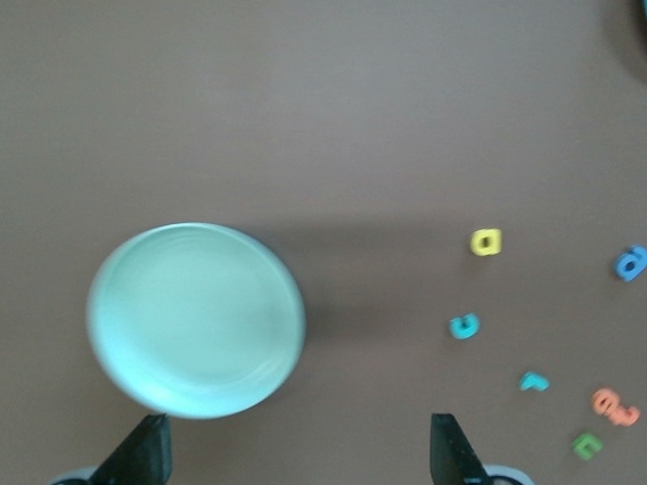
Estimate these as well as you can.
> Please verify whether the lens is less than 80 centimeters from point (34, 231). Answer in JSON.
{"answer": true}
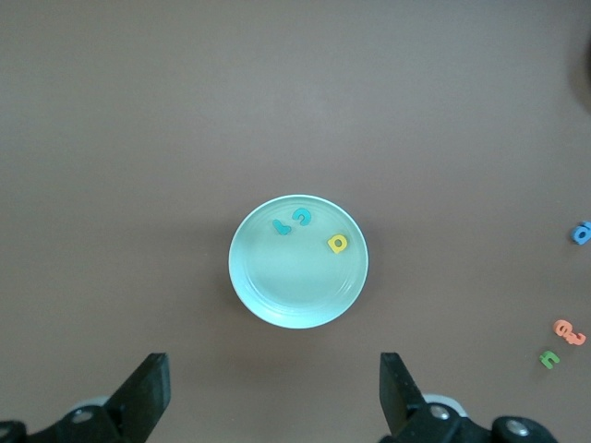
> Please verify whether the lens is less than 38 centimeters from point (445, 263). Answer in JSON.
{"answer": false}
